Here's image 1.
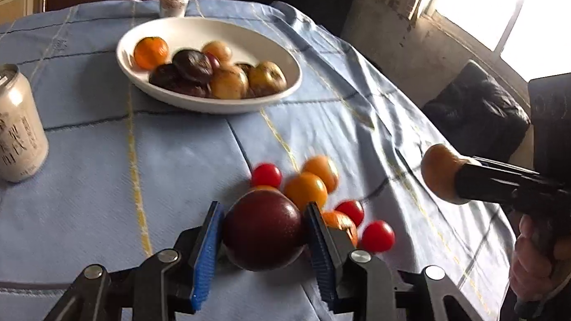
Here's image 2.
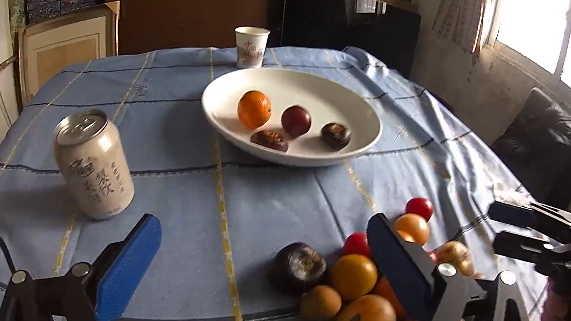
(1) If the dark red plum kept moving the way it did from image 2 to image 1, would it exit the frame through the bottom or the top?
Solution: the bottom
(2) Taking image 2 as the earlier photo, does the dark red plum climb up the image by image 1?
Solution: no
